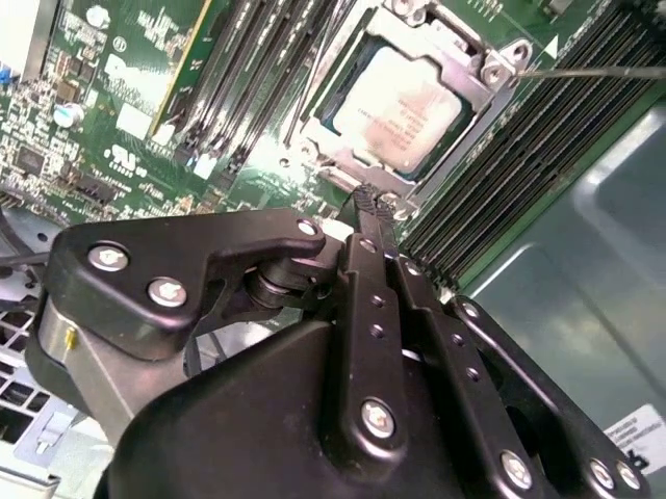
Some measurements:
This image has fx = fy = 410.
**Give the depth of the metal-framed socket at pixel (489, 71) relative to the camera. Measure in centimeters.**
16.5 centimeters

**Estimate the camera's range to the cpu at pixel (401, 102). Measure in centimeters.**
17.0 centimeters

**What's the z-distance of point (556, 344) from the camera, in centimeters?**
16.2 centimeters

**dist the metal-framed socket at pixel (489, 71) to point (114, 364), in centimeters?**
16.6 centimeters

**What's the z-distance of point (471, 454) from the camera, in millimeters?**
67 millimeters

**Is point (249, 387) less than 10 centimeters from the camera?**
yes

